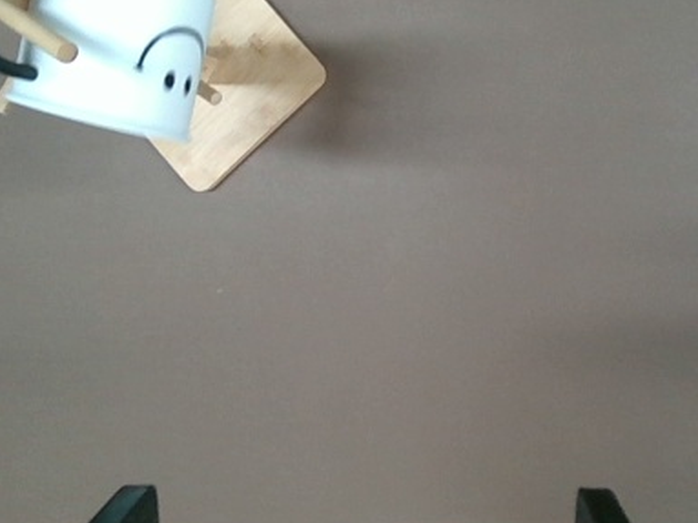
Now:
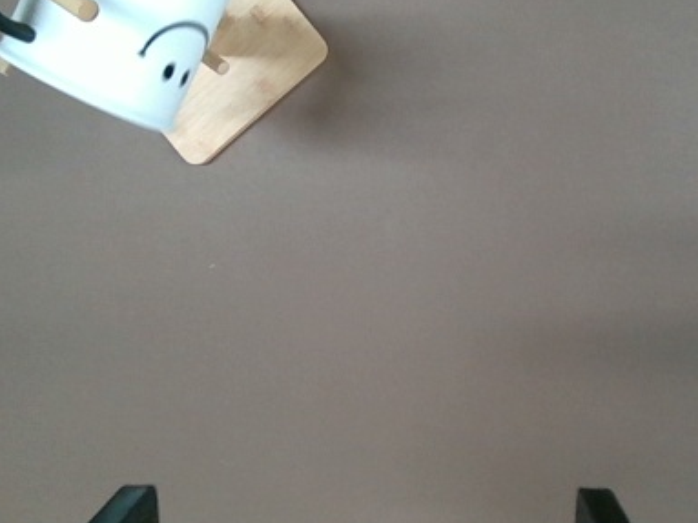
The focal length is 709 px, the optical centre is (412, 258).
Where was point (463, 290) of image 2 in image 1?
[468, 308]
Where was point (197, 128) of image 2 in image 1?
[201, 156]
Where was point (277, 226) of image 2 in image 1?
[282, 250]
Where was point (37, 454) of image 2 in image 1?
[55, 481]
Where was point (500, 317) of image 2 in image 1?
[506, 334]
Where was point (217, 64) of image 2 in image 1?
[211, 96]
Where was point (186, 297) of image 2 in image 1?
[195, 323]
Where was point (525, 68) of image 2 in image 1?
[522, 84]
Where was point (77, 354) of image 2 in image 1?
[91, 381]
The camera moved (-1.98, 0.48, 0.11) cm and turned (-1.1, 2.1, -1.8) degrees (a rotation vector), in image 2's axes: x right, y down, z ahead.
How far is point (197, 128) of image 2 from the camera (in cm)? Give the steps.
Same point in image 1: (201, 156)
Lens distortion: small
Corrected for the turn = (201, 156) rotated by (1.1, -2.1, 1.8) degrees = (175, 134)
Parallax in x = 175 − 197 = -22 px
Pixels from centre = 175 − 412 = -237 px
Depth = (focal length × move right − pixels from centre × move ahead) / parallax = (709 × (-1.98) − (-237) × 0.11) / (-22) = (-1403.82 − (-26.07)) / (-22) = -1377.75 / (-22) = 62.6 cm
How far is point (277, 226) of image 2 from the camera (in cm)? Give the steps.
Same point in image 1: (282, 250)
Lens distortion: small
Corrected for the turn = (282, 250) rotated by (1.1, -2.1, 1.8) degrees = (255, 232)
Parallax in x = 255 − 277 = -22 px
Pixels from centre = 255 − 412 = -157 px
Depth = (focal length × move right − pixels from centre × move ahead) / parallax = (709 × (-1.98) − (-157) × 0.11) / (-22) = (-1403.82 − (-17.27)) / (-22) = -1386.55 / (-22) = 63.0 cm
